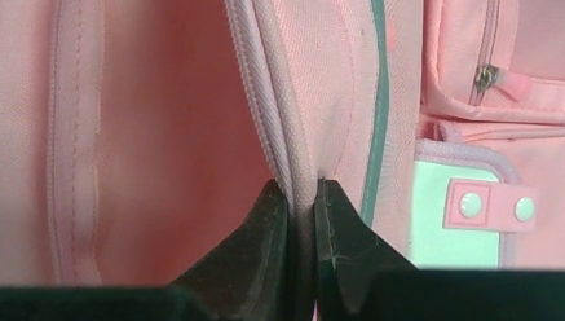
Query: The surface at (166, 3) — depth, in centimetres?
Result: 19.6 cm
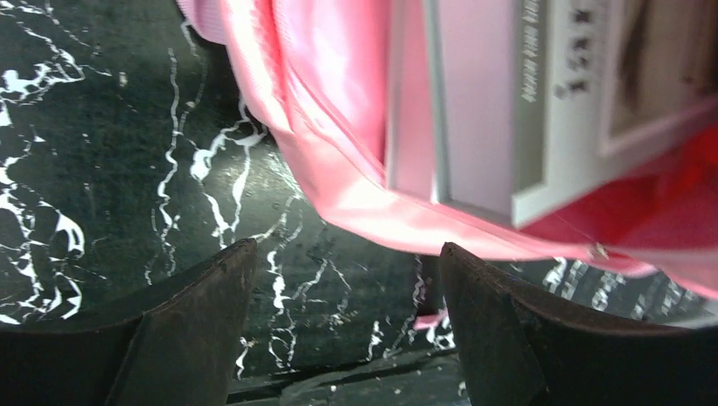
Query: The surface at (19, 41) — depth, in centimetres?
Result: 18.5 cm
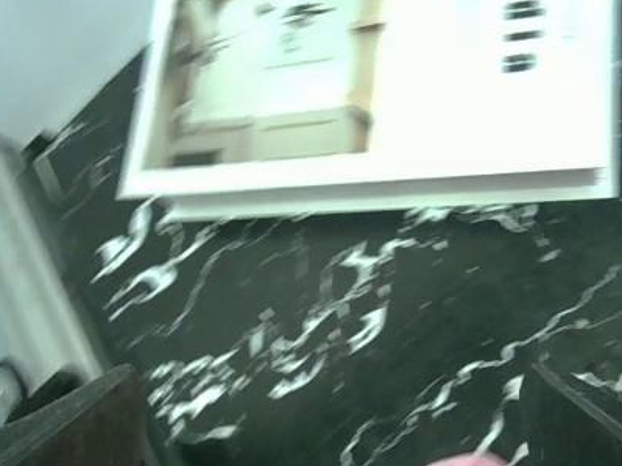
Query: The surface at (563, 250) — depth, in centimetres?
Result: 32.5 cm
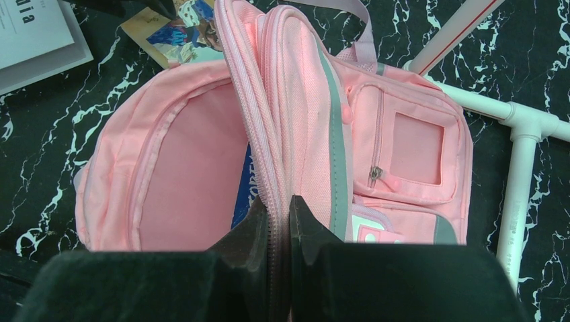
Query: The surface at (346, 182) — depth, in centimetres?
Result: 20.2 cm
